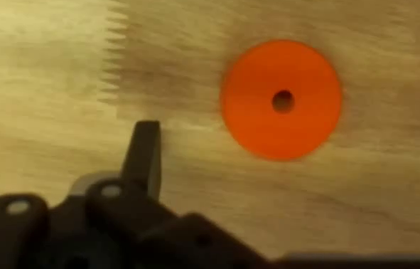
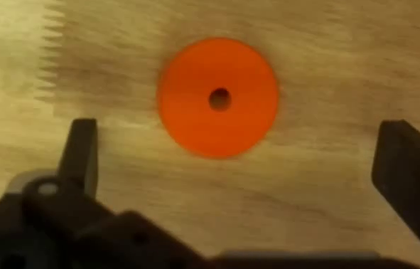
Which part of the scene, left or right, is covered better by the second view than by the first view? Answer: right
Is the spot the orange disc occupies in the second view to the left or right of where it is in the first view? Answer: left
